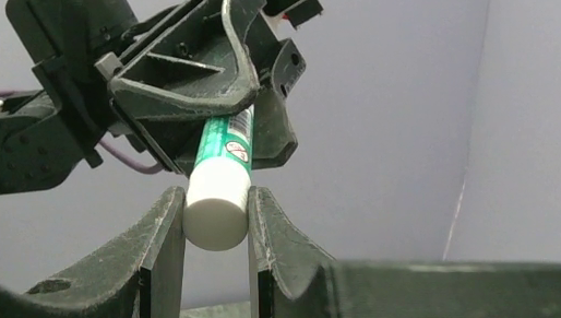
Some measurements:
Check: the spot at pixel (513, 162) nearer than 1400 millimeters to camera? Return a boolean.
True
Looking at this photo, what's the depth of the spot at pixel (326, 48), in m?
Looks like 0.716 meters.
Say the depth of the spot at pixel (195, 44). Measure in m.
Looks like 0.233 meters.
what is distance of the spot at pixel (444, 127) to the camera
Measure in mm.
The spot at pixel (444, 127) sits about 825 millimeters away.
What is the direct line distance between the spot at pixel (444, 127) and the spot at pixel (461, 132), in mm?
Straight line: 36 millimeters.
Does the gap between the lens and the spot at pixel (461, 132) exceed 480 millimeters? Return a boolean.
True
